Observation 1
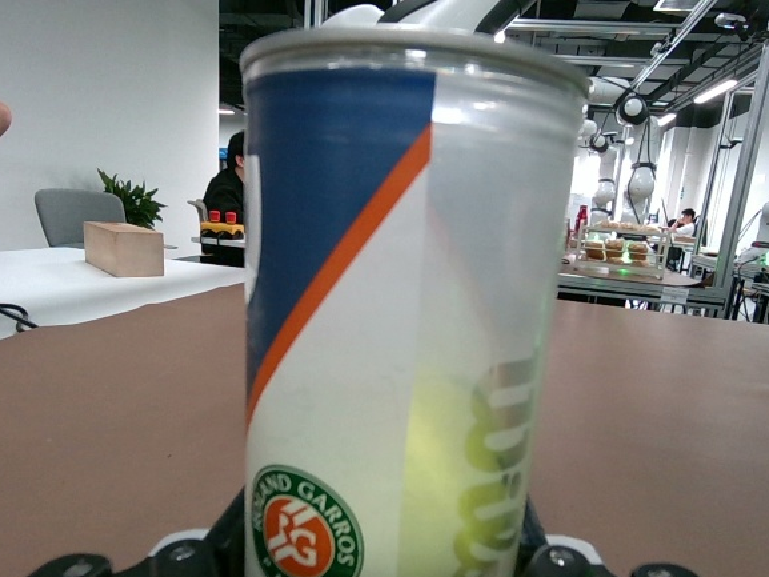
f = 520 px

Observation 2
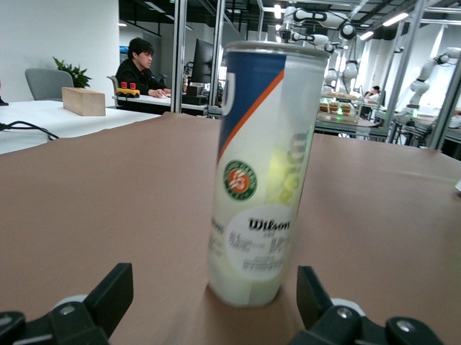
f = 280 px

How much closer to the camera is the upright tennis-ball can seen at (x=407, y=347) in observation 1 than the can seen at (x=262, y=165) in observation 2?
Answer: 4.1in
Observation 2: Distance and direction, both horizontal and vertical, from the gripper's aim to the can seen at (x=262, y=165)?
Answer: Right 1.2in, up 2.6in
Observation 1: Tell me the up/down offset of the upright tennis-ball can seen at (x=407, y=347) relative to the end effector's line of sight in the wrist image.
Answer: Up 2.6in
